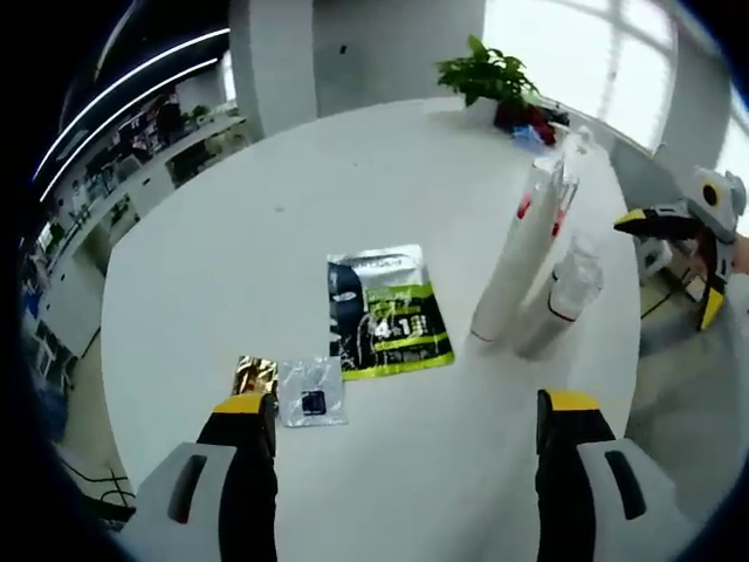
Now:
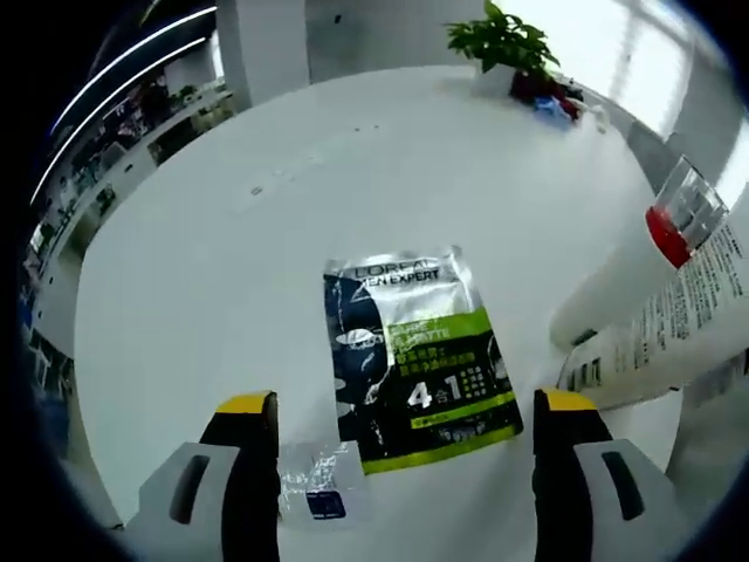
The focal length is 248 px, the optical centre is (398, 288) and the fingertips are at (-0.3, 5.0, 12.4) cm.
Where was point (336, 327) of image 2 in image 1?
[333, 292]
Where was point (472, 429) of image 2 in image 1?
[416, 354]
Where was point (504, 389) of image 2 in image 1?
[440, 331]
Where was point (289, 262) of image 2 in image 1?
[304, 255]
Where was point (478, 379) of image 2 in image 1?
[421, 323]
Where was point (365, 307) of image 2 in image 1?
[352, 280]
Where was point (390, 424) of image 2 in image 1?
[362, 347]
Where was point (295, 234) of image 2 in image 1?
[308, 238]
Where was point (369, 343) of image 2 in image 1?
[353, 300]
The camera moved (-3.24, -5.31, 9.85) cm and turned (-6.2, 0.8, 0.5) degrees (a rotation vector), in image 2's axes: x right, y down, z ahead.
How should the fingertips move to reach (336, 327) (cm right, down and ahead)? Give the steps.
In image 1: (333, 292)
Lens distortion: small
Without the rotation = (333, 292) rotated by (6.2, -0.8, -0.5) degrees = (329, 266)
Shift in y = 266 − 327 = -61 px
Pixels from centre = 266 − 288 = -22 px
Depth = (focal length × move down − pixels from centre × move ahead) / shift = (248 × (-5.31) − (-22) × 9.85) / (-61) = (-1316.88 − (-216.7)) / (-61) = -1100.18 / (-61) = 18.0 cm
Right of the camera = (x − centre x) × depth / focal length = (336 − 398) × 18.0 / 248 = -4.5 cm
Down from the camera = (y − centre y) × depth / focal length = (327 − 288) × 18.0 / 248 = 2.8 cm
Offset = (right, down, depth) − fingertips = (-4.5, 2.8, 18.0) − (-0.3, 5.0, 12.4) = (-4.2, -2.2, 5.6) cm
Between the fingers? no
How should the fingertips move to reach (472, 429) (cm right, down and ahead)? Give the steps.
In image 1: (416, 354)
Lens distortion: too large to triangulate
Depth ≈ 13.6 cm
Right of the camera ≈ 4.8 cm
Down from the camera ≈ 9.0 cm
Offset = (right, down, depth) − fingertips = (4.8, 9.0, 13.6) − (-0.3, 5.0, 12.4) = (5.1, 4.0, 1.2) cm
Between the fingers? no
